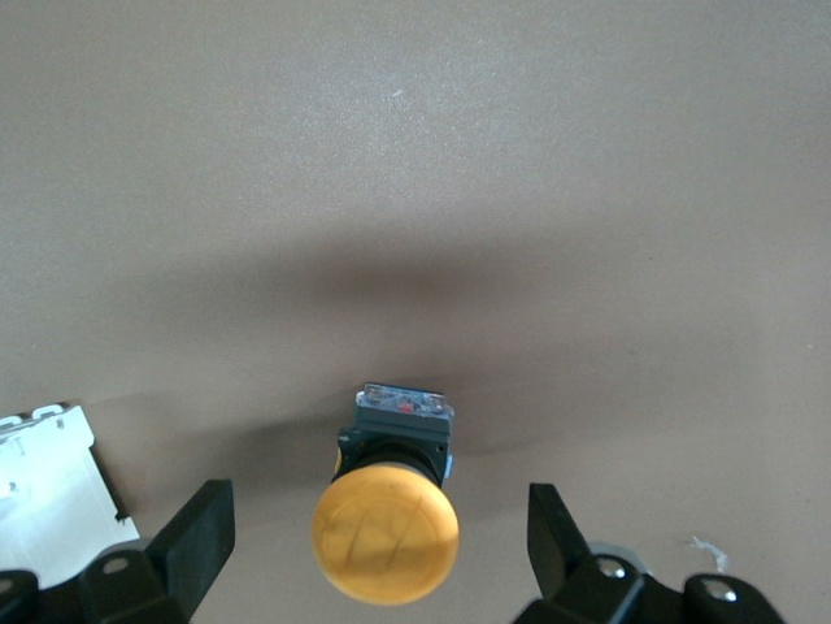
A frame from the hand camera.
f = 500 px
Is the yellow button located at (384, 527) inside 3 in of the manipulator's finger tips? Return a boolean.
True
